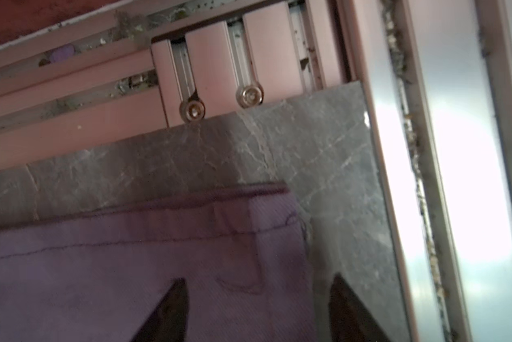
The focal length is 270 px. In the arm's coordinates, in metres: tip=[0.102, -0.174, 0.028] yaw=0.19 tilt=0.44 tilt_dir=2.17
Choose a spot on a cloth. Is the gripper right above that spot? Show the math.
Cloth: at (21, 307)
Spot straight below the gripper: (264, 275)
Error right in the picture ≈ -0.124 m
Error up in the picture ≈ -0.030 m
Picture right, in the arm's axes = (cos(yaw), sin(yaw)) = (cos(0.19), sin(0.19)) = (0.982, 0.189)
Picture up, in the arm's axes = (-sin(yaw), cos(yaw)) = (-0.189, 0.982)
Move = error right × picture right + error up × picture up = -0.124 × (0.982, 0.189) + (-0.030) × (-0.189, 0.982) = (-0.116, -0.053) m
New position = tip + move = (0.102, -0.174) + (-0.116, -0.053) = (-0.014, -0.227) m
Length of the move = √((-0.116)² + (-0.053)²) = 0.128 m
Lined up (within 0.02 m)? 0.128 ≥ 0.02, so no
